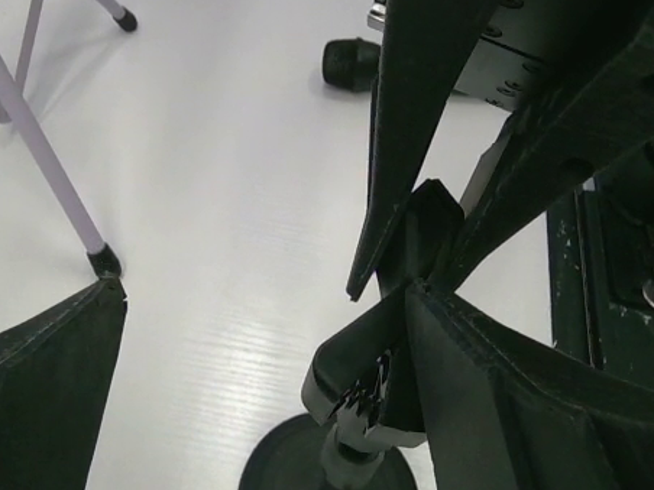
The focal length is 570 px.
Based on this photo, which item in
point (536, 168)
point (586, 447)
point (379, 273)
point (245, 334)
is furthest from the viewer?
point (245, 334)

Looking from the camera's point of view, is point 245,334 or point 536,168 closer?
point 536,168

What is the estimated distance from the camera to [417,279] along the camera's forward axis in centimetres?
14.9

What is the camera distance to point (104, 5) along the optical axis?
53.1cm

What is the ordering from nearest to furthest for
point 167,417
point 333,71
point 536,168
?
point 536,168 < point 167,417 < point 333,71

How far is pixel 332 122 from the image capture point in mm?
528

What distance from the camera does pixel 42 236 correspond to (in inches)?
17.17

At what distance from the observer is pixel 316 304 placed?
42.4 centimetres

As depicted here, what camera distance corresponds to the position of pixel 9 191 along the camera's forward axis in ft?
1.500

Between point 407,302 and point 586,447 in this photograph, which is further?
point 407,302

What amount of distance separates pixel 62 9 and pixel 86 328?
59.8 cm

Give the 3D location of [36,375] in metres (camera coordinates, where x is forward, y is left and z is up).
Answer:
(0.097, 0.051, -0.023)

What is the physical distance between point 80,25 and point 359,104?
0.314m

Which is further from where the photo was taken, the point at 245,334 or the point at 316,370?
the point at 245,334

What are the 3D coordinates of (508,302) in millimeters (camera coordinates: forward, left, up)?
(439, -137, -43)

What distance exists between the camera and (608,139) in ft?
0.407

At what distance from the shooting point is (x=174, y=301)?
0.415 metres

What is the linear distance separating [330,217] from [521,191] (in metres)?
0.328

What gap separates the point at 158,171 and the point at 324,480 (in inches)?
11.19

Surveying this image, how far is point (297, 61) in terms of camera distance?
571 mm

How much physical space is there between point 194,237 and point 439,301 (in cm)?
34.5

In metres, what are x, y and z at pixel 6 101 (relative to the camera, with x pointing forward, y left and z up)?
(0.339, 0.202, 0.090)

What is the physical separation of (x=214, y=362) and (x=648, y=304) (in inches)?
12.84
